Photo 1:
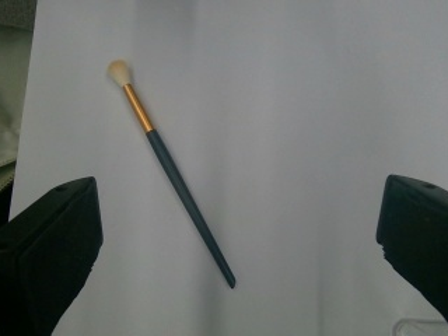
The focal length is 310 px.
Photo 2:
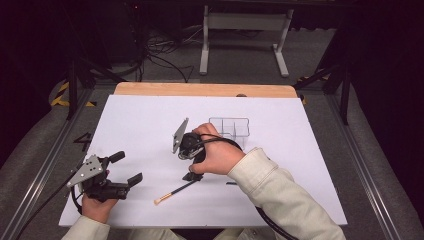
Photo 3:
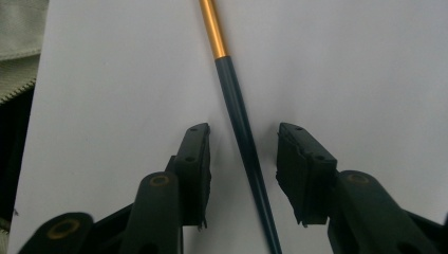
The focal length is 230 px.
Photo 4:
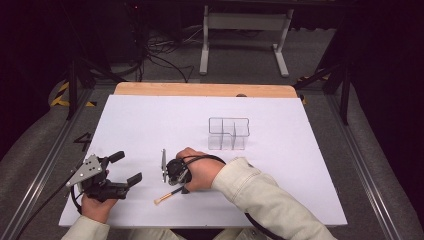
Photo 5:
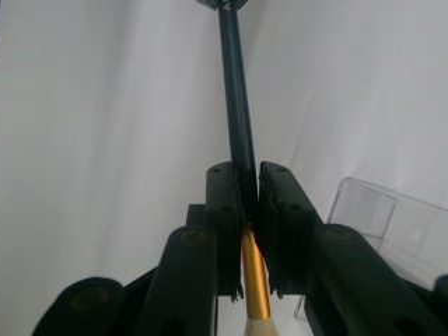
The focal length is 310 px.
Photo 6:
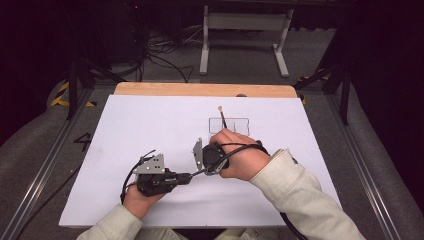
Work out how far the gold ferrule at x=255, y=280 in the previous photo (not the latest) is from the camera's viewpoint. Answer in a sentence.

It's roughly 3.6 inches from the lens.

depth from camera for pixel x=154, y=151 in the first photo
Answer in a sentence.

It's roughly 7.5 inches from the lens.

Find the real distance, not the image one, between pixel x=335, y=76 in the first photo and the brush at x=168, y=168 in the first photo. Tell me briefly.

Approximately 5.0 inches.

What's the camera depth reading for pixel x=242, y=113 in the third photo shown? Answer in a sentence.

I'd say 4.1 inches.

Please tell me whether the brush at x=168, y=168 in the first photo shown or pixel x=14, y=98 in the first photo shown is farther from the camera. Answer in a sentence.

The more distant is pixel x=14, y=98 in the first photo shown.

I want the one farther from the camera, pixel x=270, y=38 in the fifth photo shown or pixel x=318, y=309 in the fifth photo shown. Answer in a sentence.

Pixel x=270, y=38 in the fifth photo shown lies farther out.

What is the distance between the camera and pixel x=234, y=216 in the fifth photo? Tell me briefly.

2.9 inches.

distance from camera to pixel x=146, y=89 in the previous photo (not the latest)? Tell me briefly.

Depth: 7.5 inches.

